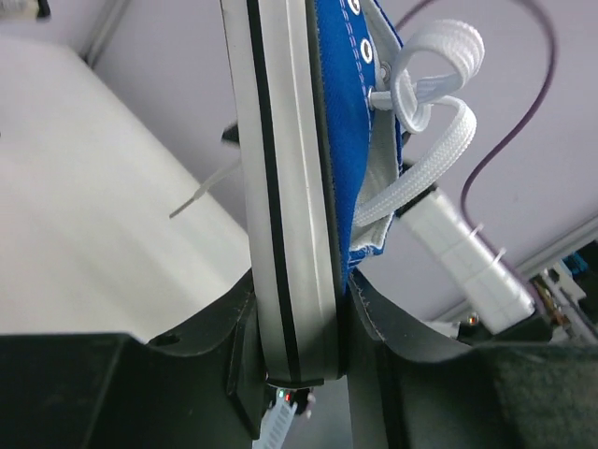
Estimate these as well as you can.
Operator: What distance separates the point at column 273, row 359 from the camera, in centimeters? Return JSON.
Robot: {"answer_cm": 11.0}
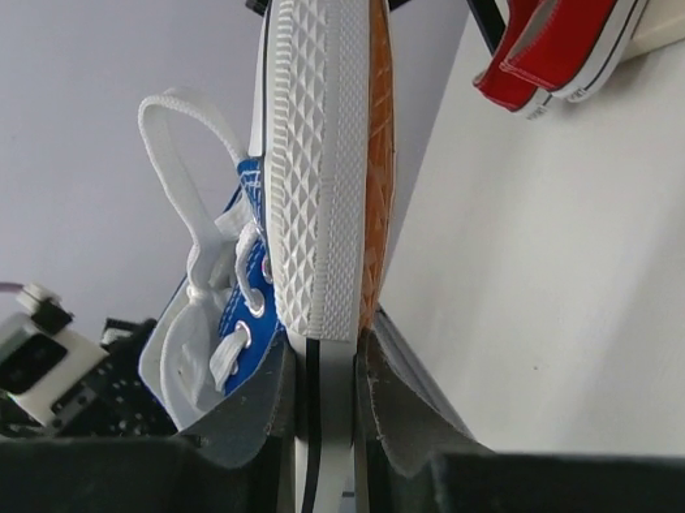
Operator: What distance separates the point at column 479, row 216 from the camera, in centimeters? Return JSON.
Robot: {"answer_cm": 61.9}
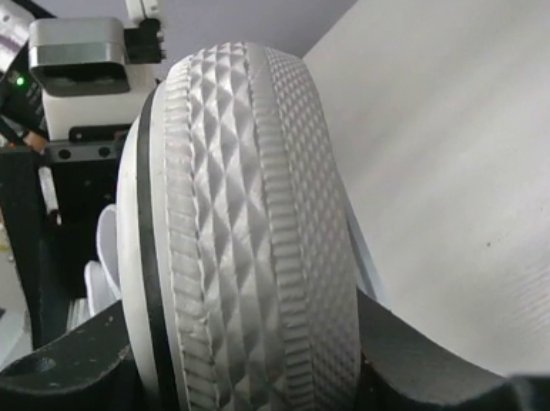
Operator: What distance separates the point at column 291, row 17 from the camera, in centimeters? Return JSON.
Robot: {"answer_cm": 84.6}
